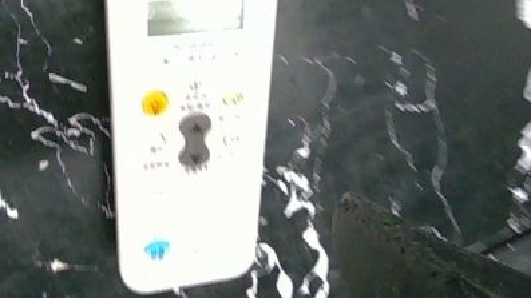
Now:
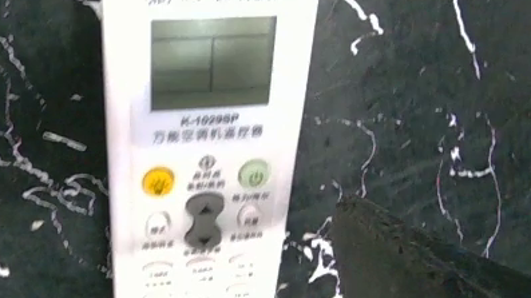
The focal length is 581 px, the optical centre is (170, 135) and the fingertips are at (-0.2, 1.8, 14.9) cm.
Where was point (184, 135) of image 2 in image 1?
[176, 60]
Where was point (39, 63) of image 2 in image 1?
[46, 10]
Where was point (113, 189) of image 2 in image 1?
[115, 114]
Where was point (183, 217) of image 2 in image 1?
[177, 136]
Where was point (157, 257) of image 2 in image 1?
[155, 176]
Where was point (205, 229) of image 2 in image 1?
[196, 147]
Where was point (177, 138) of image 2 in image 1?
[169, 62]
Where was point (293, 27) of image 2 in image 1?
out of view
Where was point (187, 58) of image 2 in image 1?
out of view
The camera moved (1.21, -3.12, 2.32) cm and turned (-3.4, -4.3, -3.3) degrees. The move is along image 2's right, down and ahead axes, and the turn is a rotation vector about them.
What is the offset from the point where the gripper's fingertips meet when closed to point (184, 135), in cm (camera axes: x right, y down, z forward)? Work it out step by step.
Same point in image 1: (176, 60)
Lens distortion: small
Without the rotation = (176, 60) rotated by (3.4, 4.3, 3.3) degrees = (225, 26)
Parallax in y = 26 - 135 = -109 px
Pixels from centre = 26 - 135 = -109 px
Depth = (focal length * move down - pixels from centre * move ahead) / parallax = (581 * (-3.12) - (-109) * 2.32) / (-109) = (-1812.72 - (-252.88)) / (-109) = -1559.84 / (-109) = 14.3 cm
Right of the camera = (x - centre x) * depth / focal length = (184 - 170) * 14.3 / 581 = 0.3 cm
Down from the camera = (y - centre y) * depth / focal length = (135 - 135) * 14.3 / 581 = 0.0 cm
Offset = (right, down, depth) - fingertips = (0.3, 0.0, 14.3) - (-0.2, 1.8, 14.9) = (0.5, -1.8, -0.6) cm
If I closed now, would that point be between the fingertips? maybe
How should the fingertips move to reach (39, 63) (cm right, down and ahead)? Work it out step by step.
Same point in image 1: (46, 10)
Lens distortion: small
Without the rotation = (46, 10) rotated by (3.4, 4.3, 3.3) degrees = (98, -30)
Parallax in y = -30 - 63 = -93 px
Pixels from centre = -30 - 135 = -165 px
Depth = (focal length * move down - pixels from centre * move ahead) / parallax = (581 * (-3.12) - (-165) * 2.32) / (-93) = (-1812.72 - (-382.8)) / (-93) = -1429.92 / (-93) = 15.4 cm
Right of the camera = (x - centre x) * depth / focal length = (39 - 170) * 15.4 / 581 = -3.5 cm
Down from the camera = (y - centre y) * depth / focal length = (63 - 135) * 15.4 / 581 = -1.9 cm
Offset = (right, down, depth) - fingertips = (-3.5, -1.9, 15.4) - (-0.2, 1.8, 14.9) = (-3.3, -3.7, 0.5) cm
If I closed now, would that point be between the fingertips? no
